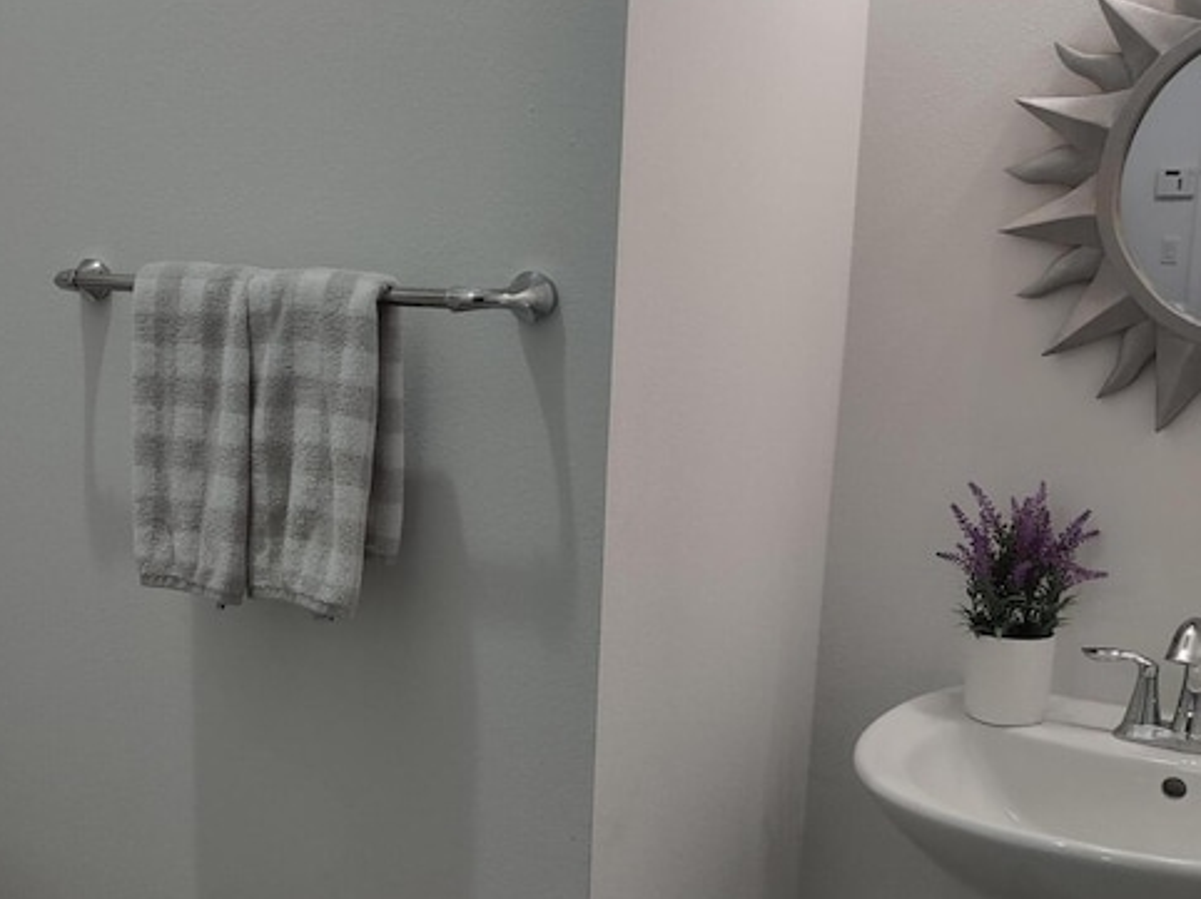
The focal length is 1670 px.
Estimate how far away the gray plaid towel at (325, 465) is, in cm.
167.0
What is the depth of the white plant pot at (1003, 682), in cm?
184.7
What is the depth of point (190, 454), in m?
1.752
